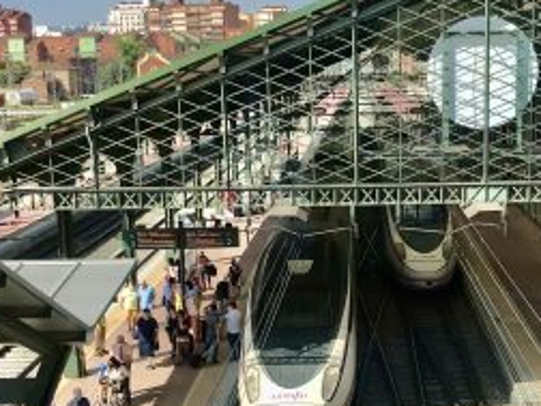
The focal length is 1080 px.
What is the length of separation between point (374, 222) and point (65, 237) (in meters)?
10.8

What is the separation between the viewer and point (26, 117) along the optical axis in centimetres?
1639

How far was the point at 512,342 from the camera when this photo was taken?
1768cm

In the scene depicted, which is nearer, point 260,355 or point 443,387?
point 260,355

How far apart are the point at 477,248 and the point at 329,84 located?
485 inches

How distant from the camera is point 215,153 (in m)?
15.1

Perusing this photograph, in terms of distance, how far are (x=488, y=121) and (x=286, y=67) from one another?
118 inches

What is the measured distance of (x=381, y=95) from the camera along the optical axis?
677 inches

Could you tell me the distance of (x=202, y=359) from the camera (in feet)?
56.6

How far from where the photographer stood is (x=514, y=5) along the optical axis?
14616 millimetres

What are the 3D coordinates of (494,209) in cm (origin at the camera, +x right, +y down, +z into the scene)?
(726, 20, 3442)

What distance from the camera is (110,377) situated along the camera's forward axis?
1494cm

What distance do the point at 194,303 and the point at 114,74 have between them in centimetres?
912

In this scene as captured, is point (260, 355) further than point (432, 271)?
No

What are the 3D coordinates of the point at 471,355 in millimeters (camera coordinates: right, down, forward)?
(3551, 2700, 18759)

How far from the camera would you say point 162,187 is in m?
14.3

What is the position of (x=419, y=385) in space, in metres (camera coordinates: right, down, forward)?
(2.36, 2.89, 16.81)

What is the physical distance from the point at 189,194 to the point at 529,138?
5398 mm

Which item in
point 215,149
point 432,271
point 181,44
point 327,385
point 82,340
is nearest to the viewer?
point 82,340

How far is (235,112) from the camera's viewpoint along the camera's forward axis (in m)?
15.9

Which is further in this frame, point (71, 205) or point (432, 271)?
point (432, 271)

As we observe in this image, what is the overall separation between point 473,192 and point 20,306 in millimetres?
10224

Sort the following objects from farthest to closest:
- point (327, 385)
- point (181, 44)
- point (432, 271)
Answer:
point (181, 44), point (432, 271), point (327, 385)
